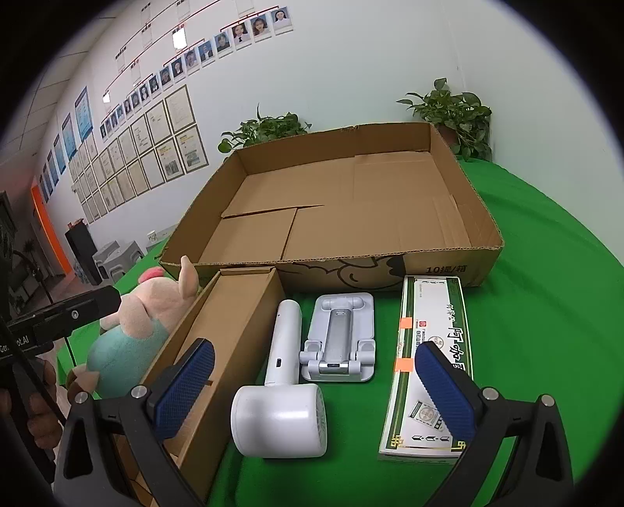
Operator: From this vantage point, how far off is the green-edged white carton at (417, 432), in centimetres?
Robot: 10.7cm
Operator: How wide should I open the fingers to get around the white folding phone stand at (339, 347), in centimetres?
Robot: 6.0cm
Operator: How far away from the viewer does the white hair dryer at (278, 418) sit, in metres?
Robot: 0.125m
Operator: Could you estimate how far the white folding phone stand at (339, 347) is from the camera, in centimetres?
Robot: 19.1cm
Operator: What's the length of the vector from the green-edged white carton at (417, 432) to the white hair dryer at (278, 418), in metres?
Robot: 0.083m
